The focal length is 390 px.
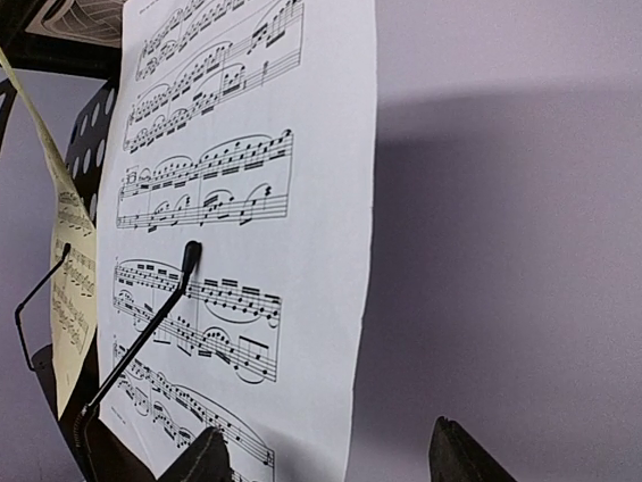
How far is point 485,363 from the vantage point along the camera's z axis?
47.6 centimetres

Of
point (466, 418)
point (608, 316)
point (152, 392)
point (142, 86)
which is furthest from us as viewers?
point (466, 418)

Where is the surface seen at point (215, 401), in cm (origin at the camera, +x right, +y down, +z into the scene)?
(-3.6, 5.5, 12.2)

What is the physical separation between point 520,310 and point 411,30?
1.327ft

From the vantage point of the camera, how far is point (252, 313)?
11.5cm

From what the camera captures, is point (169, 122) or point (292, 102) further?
point (169, 122)

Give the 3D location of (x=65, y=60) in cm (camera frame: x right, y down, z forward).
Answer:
(-242.1, -170.8, 284.5)

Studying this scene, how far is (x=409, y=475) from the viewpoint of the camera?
0.55m

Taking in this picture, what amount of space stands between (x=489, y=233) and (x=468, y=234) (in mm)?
27

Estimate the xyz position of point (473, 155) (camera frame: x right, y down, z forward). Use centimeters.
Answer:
(19.3, -10.9, 45.8)

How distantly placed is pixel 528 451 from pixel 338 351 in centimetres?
53.6

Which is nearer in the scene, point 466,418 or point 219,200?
point 219,200

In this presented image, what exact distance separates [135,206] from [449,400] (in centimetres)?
49.2

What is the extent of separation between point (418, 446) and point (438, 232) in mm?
335

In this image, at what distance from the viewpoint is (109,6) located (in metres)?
2.15

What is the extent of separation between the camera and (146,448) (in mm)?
167

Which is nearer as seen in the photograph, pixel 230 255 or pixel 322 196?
pixel 322 196

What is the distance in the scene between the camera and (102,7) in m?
2.15

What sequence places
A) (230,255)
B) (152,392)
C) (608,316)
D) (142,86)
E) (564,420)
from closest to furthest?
1. (230,255)
2. (152,392)
3. (142,86)
4. (608,316)
5. (564,420)

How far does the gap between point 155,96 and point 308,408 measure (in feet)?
0.57

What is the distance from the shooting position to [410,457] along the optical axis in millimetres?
543

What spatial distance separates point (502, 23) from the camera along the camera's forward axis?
412 millimetres

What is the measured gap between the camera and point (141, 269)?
17.8 centimetres
